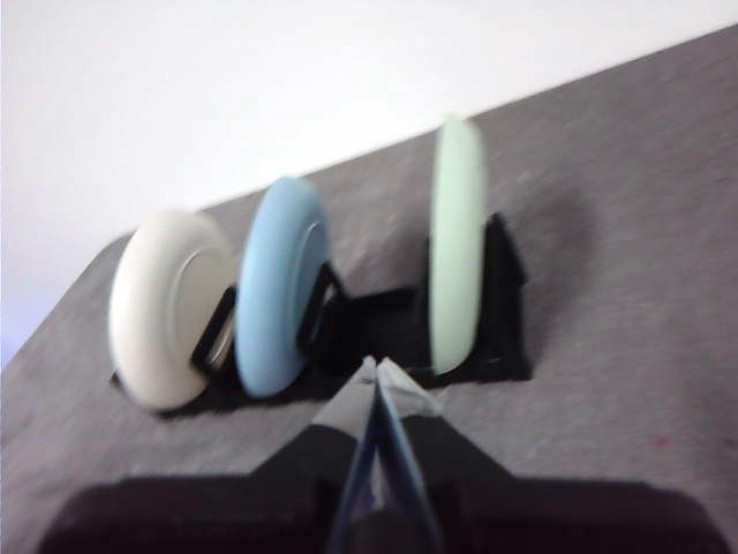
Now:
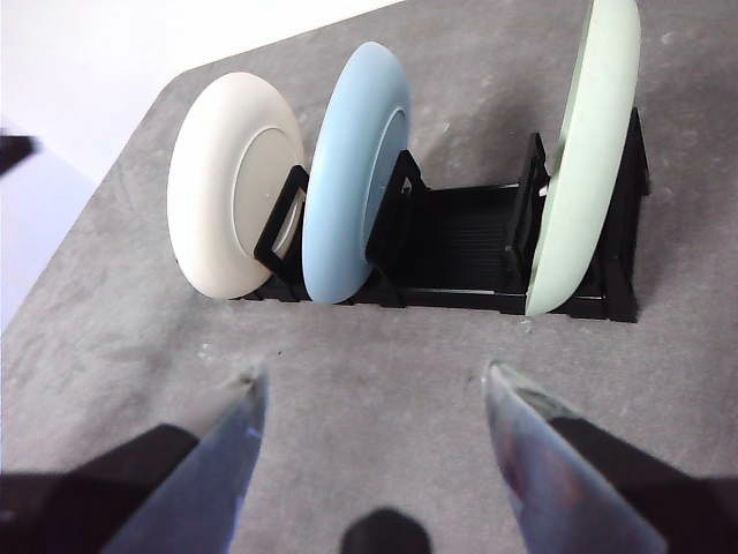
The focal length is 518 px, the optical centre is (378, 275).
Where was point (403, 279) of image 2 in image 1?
[332, 373]
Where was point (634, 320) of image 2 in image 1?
[530, 378]
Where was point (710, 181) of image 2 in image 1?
[570, 268]
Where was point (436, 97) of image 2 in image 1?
[354, 231]
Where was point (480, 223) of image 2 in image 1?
[397, 321]
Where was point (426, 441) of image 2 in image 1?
hidden
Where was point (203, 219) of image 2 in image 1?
[145, 325]
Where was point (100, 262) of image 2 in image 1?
[24, 409]
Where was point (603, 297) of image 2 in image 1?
[499, 359]
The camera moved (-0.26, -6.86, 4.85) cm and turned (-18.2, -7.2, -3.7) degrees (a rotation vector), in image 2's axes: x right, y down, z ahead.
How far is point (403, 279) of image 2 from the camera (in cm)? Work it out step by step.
Match in image 1: (332, 373)
Lens distortion: small
Corrected for the turn = (332, 373) rotated by (18.2, 7.2, 3.7) degrees = (397, 206)
Shift in y = 206 - 279 = -73 px
Pixels from centre = 206 - 275 = -69 px
Depth = (focal length · move down - pixels from centre · move ahead) / shift = (518 · (-6.86) - (-69) · 4.85) / (-73) = (-3553.48 - (-334.65)) / (-73) = -3218.83 / (-73) = 44.1 cm
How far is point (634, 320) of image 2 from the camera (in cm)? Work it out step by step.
Match in image 1: (530, 378)
Lens distortion: small
Corrected for the turn = (530, 378) rotated by (18.2, 7.2, 3.7) degrees = (599, 225)
Shift in y = 225 - 320 = -95 px
Pixels from centre = 225 - 275 = -50 px
Depth = (focal length · move down - pixels from centre · move ahead) / shift = (518 · (-6.86) - (-50) · 4.85) / (-95) = (-3553.48 - (-242.5)) / (-95) = -3310.98 / (-95) = 34.9 cm
